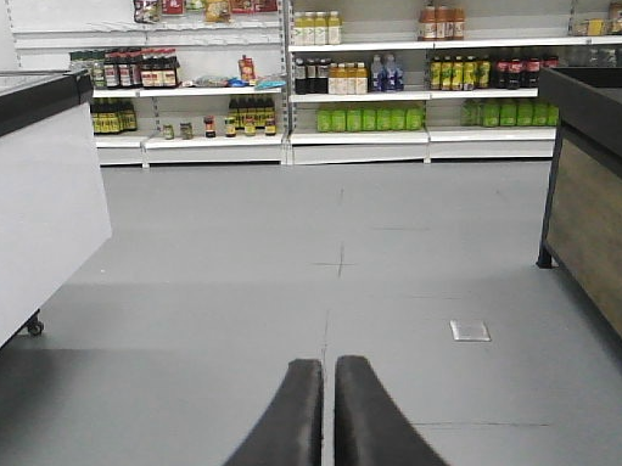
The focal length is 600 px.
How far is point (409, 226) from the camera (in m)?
2.85
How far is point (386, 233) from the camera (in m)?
2.80
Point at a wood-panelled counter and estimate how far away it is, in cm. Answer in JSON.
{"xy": [617, 246], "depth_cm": 167.6}
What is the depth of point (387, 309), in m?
2.12
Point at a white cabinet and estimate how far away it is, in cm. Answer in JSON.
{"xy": [7, 246], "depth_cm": 136.6}
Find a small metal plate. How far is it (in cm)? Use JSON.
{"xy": [471, 330], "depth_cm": 197.2}
